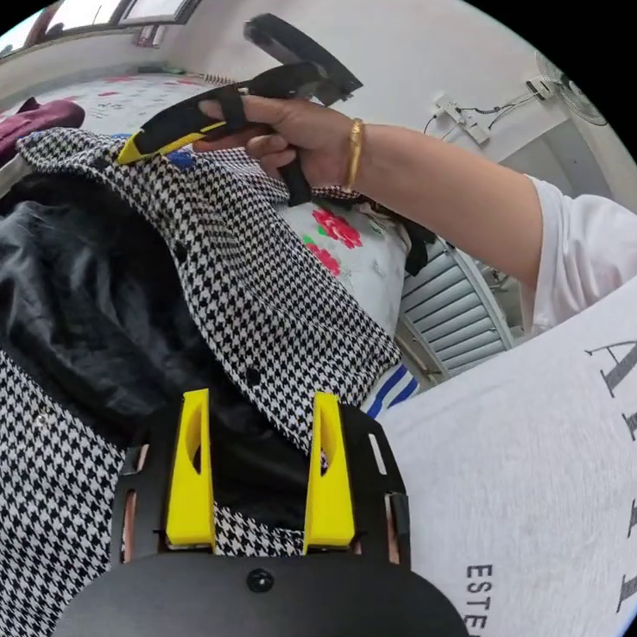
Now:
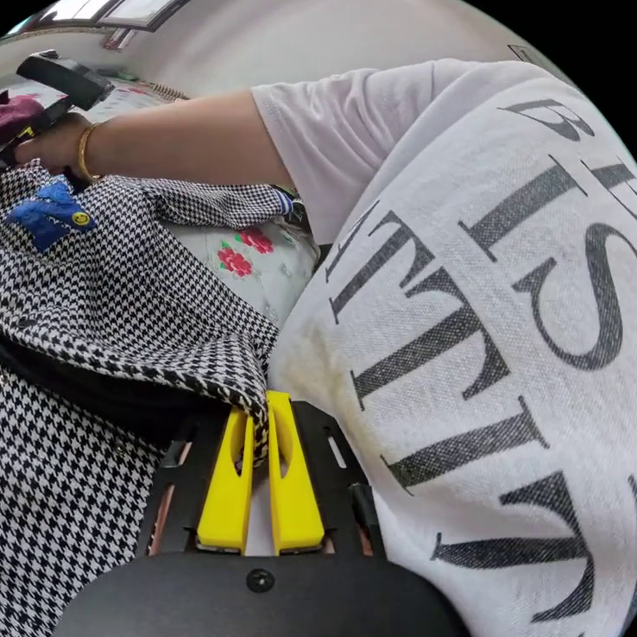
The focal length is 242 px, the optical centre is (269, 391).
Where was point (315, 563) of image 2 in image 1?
on the gripper
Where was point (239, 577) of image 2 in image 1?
on the gripper
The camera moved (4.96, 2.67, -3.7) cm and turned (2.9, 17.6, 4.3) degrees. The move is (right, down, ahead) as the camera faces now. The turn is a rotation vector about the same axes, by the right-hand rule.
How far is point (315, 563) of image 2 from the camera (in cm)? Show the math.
Match in image 1: it moves with the camera, so can't triangulate
Depth by eye: about 4.8 cm
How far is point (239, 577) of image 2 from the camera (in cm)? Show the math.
Match in image 1: it moves with the camera, so can't triangulate
Depth by eye: about 4.5 cm
